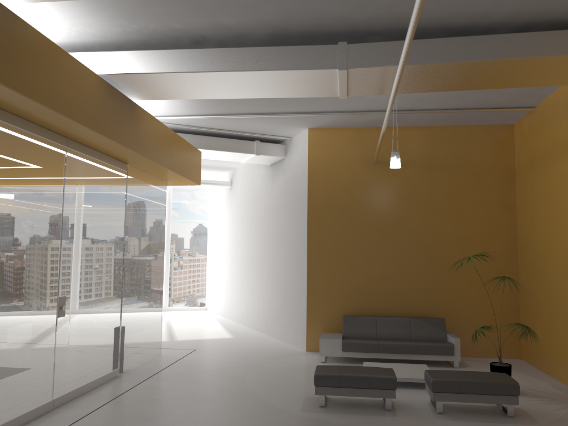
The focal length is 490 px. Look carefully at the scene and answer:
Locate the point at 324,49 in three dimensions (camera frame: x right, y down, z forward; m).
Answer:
(0.47, -1.90, 5.73)

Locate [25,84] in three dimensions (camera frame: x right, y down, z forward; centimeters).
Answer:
(-240, -120, 456)

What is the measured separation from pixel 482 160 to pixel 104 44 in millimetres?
7136

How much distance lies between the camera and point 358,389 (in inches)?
237

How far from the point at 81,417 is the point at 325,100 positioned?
5862mm

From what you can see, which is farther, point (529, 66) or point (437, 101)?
point (437, 101)

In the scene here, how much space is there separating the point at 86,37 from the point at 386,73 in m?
3.69

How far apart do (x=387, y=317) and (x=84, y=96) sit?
646cm

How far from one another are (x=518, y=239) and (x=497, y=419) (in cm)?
457

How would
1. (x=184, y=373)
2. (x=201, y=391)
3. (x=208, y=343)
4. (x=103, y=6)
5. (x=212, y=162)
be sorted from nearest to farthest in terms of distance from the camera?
(x=103, y=6)
(x=201, y=391)
(x=184, y=373)
(x=208, y=343)
(x=212, y=162)

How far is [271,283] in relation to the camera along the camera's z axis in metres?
11.6

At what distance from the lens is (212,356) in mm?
9066

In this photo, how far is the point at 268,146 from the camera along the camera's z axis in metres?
11.0

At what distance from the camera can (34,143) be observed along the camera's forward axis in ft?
18.0

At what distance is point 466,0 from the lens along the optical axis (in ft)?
16.7

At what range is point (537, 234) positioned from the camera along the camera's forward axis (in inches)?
332

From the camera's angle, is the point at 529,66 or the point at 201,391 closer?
the point at 529,66

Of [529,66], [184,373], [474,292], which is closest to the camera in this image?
[529,66]

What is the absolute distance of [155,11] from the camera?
212 inches

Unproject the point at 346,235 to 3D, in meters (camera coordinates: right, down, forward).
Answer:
(1.26, 0.45, 9.83)

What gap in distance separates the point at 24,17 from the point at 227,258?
1029 cm

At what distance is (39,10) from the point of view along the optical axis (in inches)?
213

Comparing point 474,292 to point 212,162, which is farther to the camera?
point 212,162
